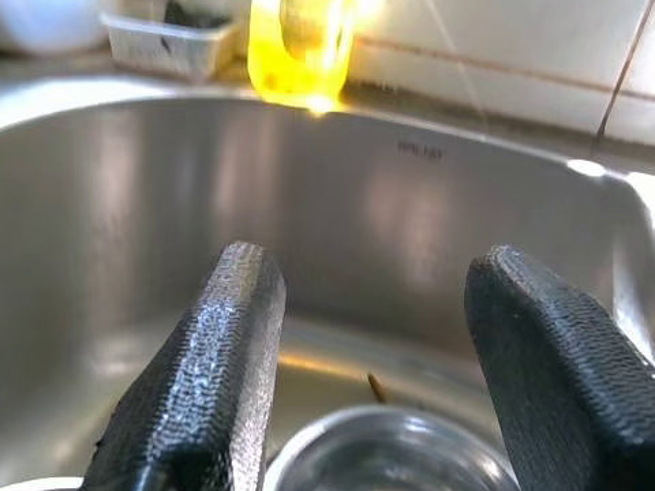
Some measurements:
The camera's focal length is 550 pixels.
What is the true 3D distance from the spot at pixel (622, 51) to the spot at pixel (425, 382)?
Answer: Approximately 0.270 m
What is the true 3D distance from the spot at pixel (27, 154) to the spot at pixel (509, 284)?
Answer: Approximately 0.290 m
What is the true 3D distance from the spot at pixel (116, 186) to the spot at pixel (183, 33)?
Answer: Approximately 0.113 m
What distance is the spot at pixel (509, 284) from the camera at?
Answer: Approximately 0.085 m
